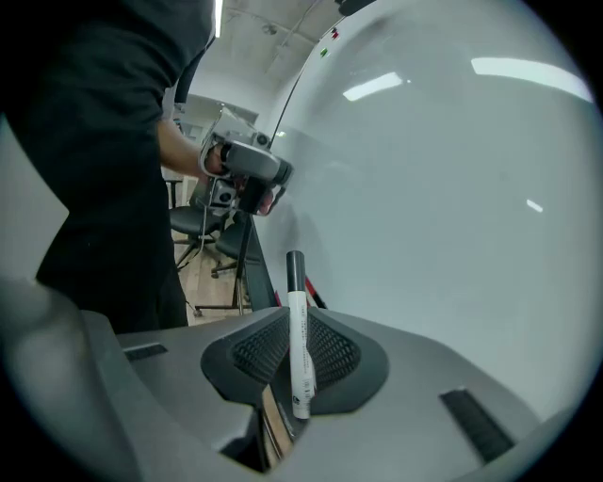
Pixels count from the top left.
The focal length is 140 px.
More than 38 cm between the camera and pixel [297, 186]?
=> no
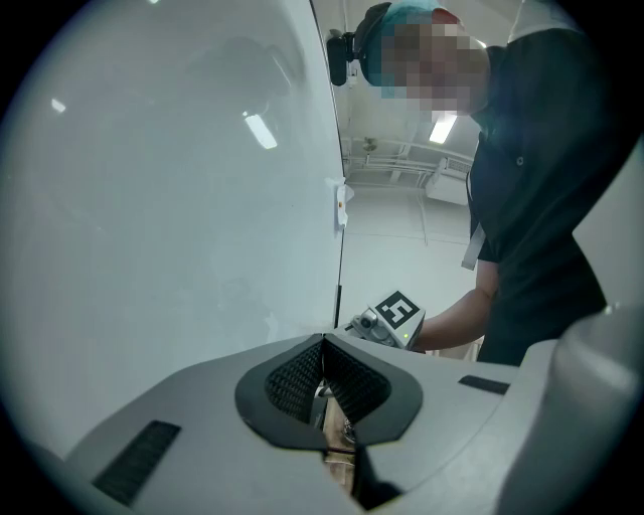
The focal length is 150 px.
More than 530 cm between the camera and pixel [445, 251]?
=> no
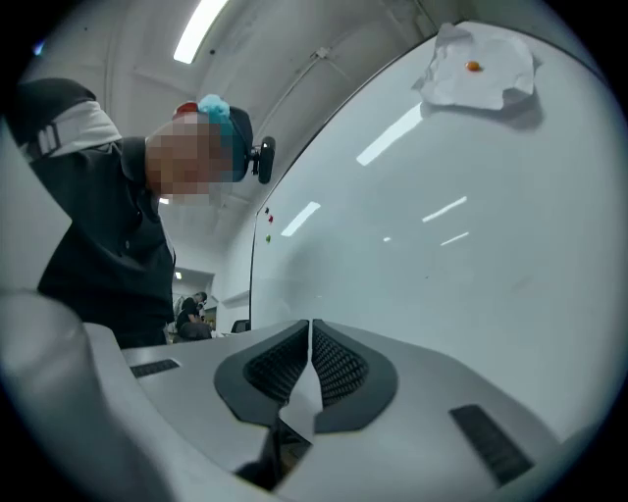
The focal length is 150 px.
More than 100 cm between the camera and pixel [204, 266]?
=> yes
